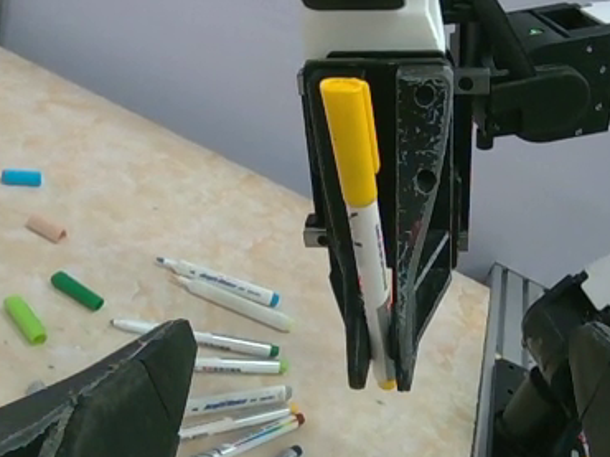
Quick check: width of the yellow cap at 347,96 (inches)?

0.5 in

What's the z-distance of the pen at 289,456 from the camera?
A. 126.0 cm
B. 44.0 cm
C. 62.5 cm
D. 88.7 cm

B. 44.0 cm

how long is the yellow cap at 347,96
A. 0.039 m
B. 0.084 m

A. 0.039 m

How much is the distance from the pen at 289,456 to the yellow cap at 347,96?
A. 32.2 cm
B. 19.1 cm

A. 32.2 cm

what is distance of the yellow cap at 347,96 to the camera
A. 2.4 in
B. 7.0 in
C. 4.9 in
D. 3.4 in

B. 7.0 in

